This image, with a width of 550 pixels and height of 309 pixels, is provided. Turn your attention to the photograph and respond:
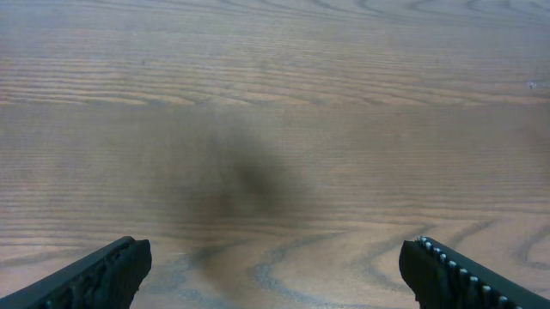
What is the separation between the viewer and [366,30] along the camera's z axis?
49.1cm

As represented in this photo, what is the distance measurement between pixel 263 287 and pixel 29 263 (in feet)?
0.734

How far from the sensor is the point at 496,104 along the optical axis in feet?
1.445

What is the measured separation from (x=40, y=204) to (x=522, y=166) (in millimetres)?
599

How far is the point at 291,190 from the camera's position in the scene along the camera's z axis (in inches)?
12.98

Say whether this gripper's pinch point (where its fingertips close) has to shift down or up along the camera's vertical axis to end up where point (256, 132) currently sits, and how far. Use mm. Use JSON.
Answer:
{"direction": "up", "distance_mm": 62}

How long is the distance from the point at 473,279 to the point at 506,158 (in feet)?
1.395

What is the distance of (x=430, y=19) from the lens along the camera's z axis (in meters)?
0.531

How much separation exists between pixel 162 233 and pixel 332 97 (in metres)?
0.284

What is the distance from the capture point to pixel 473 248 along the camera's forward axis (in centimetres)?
32.2

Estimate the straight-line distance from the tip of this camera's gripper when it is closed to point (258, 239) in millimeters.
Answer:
213

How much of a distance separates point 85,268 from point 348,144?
0.336 meters

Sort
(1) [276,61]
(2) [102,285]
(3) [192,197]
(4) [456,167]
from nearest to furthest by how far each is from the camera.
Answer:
(2) [102,285], (3) [192,197], (4) [456,167], (1) [276,61]

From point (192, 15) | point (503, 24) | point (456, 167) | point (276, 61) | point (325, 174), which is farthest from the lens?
point (503, 24)

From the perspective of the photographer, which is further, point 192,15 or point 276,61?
point 192,15

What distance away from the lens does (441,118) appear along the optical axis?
413 millimetres

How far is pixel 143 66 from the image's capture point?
0.394 meters

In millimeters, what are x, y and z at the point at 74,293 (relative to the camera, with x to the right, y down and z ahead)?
(-49, 33, 66)

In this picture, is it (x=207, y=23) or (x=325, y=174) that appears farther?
(x=207, y=23)

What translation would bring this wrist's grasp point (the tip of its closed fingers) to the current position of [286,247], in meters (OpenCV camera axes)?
(0.011, 0.066, 0.203)

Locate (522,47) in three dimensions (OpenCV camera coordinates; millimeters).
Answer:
(463, -202, 521)

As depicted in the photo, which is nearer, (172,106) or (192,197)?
(192,197)

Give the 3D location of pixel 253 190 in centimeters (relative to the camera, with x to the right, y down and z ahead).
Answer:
(-2.8, 4.2, 32.4)

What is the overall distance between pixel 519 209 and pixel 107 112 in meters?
0.539

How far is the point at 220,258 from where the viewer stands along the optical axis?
0.285m

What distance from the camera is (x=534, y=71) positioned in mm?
491

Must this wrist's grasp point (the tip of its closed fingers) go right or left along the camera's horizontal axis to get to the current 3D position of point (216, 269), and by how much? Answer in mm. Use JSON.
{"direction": "left", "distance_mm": 59}
